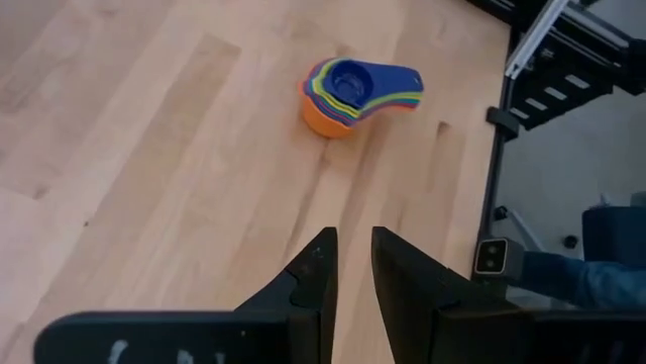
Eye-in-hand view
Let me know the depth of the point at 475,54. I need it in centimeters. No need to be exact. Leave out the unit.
52

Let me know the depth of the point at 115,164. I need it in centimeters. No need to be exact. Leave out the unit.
33

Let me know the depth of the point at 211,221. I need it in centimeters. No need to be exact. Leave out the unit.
34

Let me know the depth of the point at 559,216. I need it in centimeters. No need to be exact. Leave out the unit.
154

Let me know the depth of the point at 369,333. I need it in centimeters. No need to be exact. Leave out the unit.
36

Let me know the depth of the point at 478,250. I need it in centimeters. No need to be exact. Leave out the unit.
41

